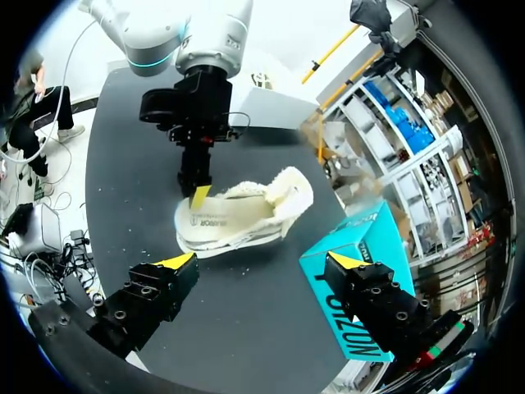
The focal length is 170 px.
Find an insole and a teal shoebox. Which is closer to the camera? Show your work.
Insole: pixel (221, 217), depth ≈ 26.7 cm
Teal shoebox: pixel (367, 237), depth ≈ 49.1 cm
Compare the depths: 26.7 < 49.1
Closer to the camera: insole
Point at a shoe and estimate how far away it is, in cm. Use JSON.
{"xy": [256, 213], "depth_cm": 29.9}
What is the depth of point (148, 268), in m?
0.067
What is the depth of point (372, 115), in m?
1.706
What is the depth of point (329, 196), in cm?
55.2
